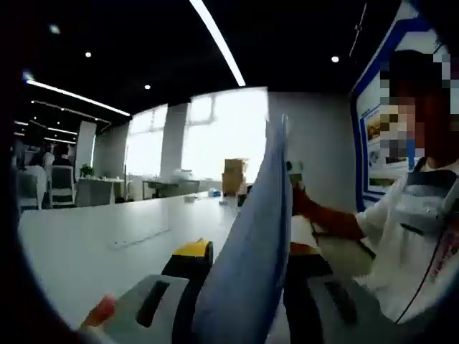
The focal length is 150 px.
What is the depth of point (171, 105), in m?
3.136
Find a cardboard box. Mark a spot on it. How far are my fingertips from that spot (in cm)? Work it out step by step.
Where the fingertips would meet: pixel (240, 230), depth ≈ 12.4 cm
Cardboard box: pixel (232, 180), depth ≈ 179.0 cm
Ahead = object depth − fingertip depth = 179.0 − 12.4 = 166.6 cm
Right of the fingertips ≈ -12.8 cm
Down from the fingertips ≈ 4.8 cm
Straight-line distance = √(ahead² + right² + down²) = √(166.6² + (-12.8)² + 4.8²) = 167.2 cm
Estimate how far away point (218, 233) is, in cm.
57.8
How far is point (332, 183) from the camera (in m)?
2.243
